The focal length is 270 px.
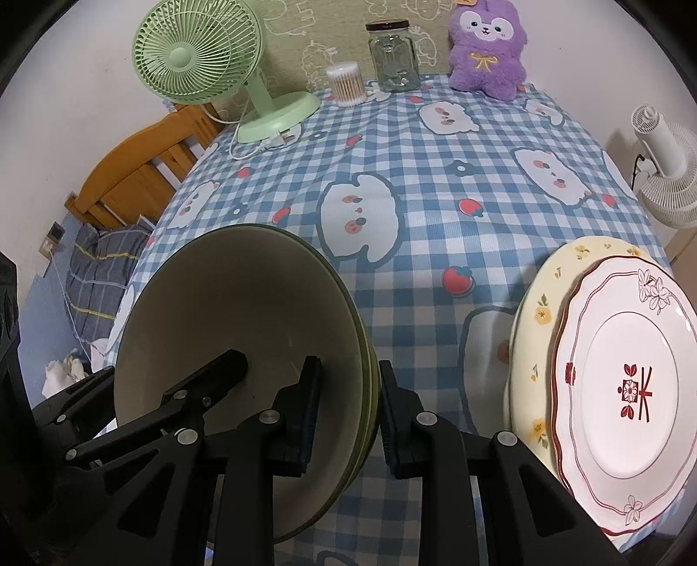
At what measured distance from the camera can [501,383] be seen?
0.482ft

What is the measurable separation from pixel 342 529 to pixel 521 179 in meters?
0.342

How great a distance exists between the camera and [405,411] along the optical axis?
0.265 feet

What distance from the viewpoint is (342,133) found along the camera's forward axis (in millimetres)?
323

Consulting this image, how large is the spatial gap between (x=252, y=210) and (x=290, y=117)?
0.737ft

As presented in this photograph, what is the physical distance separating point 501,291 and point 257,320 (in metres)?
0.165

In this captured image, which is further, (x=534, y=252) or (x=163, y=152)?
(x=163, y=152)

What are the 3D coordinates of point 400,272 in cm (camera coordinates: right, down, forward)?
(4.1, -2.0, 20.2)

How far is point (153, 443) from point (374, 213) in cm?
23.1

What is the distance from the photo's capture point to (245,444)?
0.063m

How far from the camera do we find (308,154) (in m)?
0.313

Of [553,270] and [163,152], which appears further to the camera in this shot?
[163,152]

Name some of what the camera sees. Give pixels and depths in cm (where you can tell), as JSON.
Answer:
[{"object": "white floor fan", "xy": [662, 166]}, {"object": "cream floral plate", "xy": [536, 314], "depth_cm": 12.1}, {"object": "checked tablecloth", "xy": [436, 183], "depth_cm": 23.5}]

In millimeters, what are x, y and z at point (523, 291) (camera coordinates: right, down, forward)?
(131, -6, 169)

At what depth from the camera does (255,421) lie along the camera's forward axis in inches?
2.90

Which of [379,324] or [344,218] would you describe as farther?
[344,218]

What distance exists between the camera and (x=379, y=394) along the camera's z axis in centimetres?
9.1

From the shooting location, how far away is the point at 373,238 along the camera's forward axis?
0.732 feet
